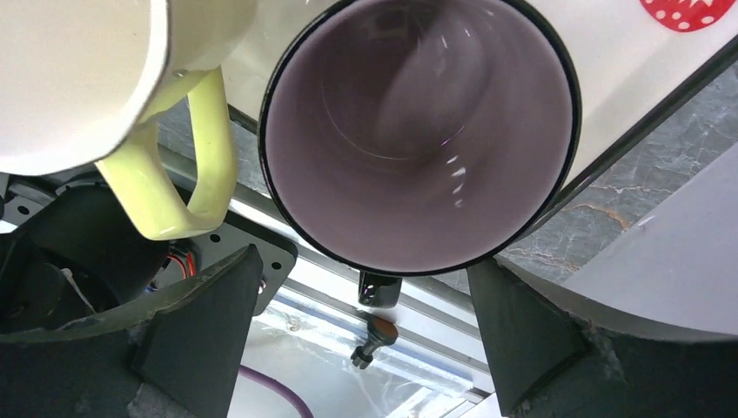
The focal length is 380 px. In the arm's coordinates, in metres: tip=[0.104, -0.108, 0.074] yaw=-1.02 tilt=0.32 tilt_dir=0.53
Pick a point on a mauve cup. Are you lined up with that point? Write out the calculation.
Mauve cup: at (418, 131)
Going straight down, the gripper lands at: (363, 176)
Gap right in the picture ≈ 0.027 m
Gap up in the picture ≈ 0.028 m
Picture right, in the arm's axes = (cos(yaw), sin(yaw)) = (cos(-1.02), sin(-1.02)) = (0.523, -0.852)
Picture up, in the arm's axes = (-sin(yaw), cos(yaw)) = (0.852, 0.523)
Move = gap right × picture right + gap up × picture up = 0.027 × (0.523, -0.852) + 0.028 × (0.852, 0.523) = (0.038, -0.008) m
Goal = tip + move = (0.104, -0.108) + (0.038, -0.008) = (0.142, -0.116) m
Distance to move = √(0.038² + (-0.008)²) = 0.039 m
Lined up (within 0.02 m)? 0.039 ≥ 0.02, so no
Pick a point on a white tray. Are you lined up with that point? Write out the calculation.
White tray: at (627, 52)
Going straight down, the gripper lands at: (363, 176)
Gap right in the picture ≈ 0.121 m
Gap up in the picture ≈ 0.064 m
Picture right, in the arm's axes = (cos(yaw), sin(yaw)) = (cos(-1.02), sin(-1.02)) = (0.523, -0.852)
Picture up, in the arm's axes = (-sin(yaw), cos(yaw)) = (0.852, 0.523)
Move = gap right × picture right + gap up × picture up = 0.121 × (0.523, -0.852) + 0.064 × (0.852, 0.523) = (0.118, -0.070) m
Goal = tip + move = (0.104, -0.108) + (0.118, -0.070) = (0.222, -0.178) m
Distance to move = √(0.118² + (-0.070)²) = 0.137 m
Lined up (within 0.02 m)? 0.137 ≥ 0.02, so no
